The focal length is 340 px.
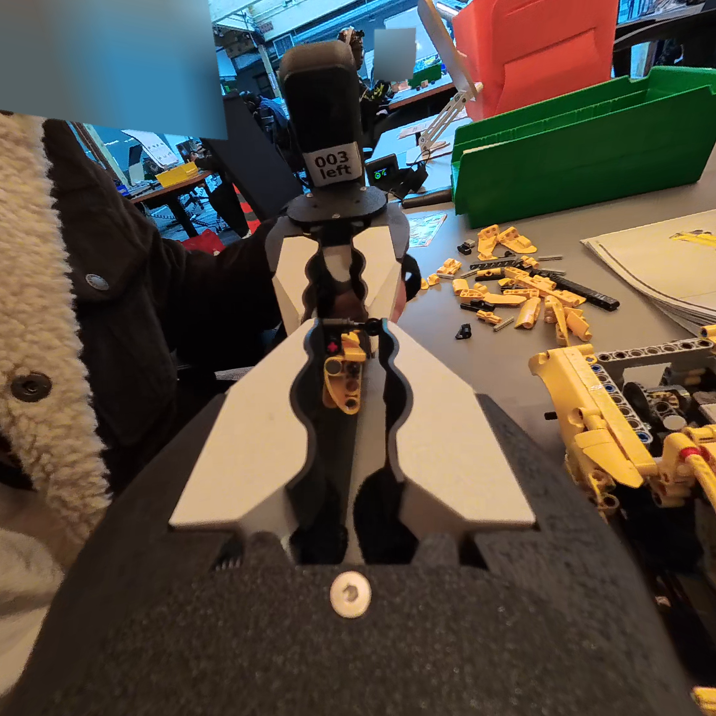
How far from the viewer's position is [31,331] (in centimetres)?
16.7

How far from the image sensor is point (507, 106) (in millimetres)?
834

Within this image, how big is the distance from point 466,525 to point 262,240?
0.355 meters

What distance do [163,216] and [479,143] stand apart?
178.89 inches

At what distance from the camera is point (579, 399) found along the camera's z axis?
7.01 inches

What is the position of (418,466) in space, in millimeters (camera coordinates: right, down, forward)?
(13, 24, 74)

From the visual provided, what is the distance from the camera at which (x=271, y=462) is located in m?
0.074

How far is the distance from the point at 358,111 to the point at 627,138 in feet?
1.209

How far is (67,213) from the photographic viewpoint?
246 mm

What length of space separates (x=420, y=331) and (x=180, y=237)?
13.704 ft

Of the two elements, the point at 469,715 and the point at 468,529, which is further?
the point at 468,529

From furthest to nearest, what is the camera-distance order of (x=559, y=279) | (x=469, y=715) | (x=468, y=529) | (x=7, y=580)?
(x=559, y=279) > (x=7, y=580) > (x=468, y=529) > (x=469, y=715)

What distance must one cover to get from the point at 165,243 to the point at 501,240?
1.334ft

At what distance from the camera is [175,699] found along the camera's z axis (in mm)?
40

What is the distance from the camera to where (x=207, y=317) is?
1.336ft

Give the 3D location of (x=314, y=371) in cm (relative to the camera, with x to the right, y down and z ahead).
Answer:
(-1.4, 0.4, 10.6)

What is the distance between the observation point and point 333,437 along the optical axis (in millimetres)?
248

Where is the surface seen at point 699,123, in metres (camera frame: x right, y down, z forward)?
(0.371, -0.255, 0.373)

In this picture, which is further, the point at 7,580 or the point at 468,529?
the point at 7,580

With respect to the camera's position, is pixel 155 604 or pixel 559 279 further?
pixel 559 279

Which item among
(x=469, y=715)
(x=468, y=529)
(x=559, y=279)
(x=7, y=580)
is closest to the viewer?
(x=469, y=715)

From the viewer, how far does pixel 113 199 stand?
290 mm

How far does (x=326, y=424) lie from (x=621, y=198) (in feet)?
1.582
